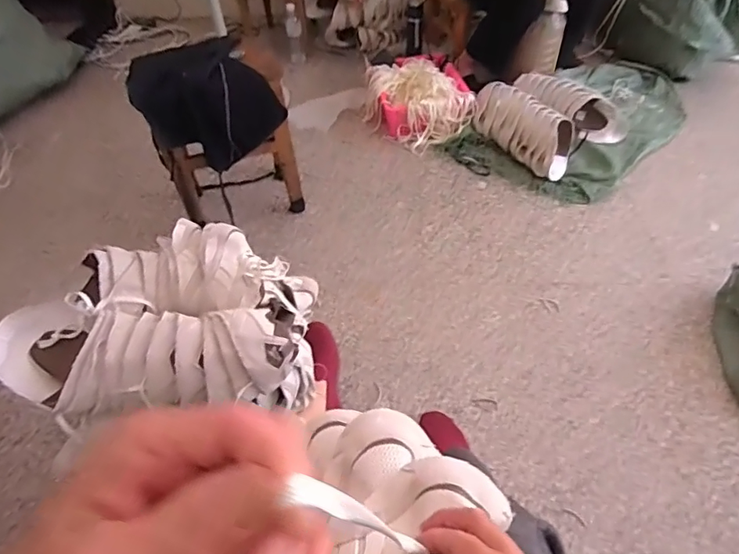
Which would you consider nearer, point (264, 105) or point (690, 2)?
point (264, 105)

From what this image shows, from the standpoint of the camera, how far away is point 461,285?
1.199m

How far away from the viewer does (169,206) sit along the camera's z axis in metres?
1.382

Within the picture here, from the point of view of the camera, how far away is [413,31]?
1827mm

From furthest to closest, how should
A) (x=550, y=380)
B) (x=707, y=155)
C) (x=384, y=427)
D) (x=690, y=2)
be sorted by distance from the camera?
(x=690, y=2), (x=707, y=155), (x=550, y=380), (x=384, y=427)

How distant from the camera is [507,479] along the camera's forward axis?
0.891m

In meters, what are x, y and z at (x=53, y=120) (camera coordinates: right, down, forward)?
(-0.999, -0.496, 1.525)

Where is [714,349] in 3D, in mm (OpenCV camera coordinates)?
(758, 159, 1060)

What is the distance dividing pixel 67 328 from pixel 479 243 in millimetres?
947

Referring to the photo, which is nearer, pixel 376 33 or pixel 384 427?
pixel 384 427

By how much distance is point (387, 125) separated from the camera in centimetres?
161.5

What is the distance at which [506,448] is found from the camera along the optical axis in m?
0.929

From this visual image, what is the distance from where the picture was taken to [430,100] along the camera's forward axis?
154.6cm

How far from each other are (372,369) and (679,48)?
1.644 m

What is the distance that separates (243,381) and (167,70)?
74.7 centimetres

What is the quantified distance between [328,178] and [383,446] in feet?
3.770

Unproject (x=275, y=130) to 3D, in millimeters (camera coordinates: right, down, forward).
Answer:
(-220, -345, 1133)

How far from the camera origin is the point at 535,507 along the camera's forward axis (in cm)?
86.0

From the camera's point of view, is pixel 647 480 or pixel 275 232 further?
pixel 275 232

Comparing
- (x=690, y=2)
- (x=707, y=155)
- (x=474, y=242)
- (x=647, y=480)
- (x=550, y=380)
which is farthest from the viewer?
(x=690, y=2)

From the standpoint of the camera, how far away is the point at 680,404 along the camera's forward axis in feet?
3.200

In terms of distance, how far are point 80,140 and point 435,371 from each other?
4.385 feet

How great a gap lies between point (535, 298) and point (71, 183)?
1.386 meters
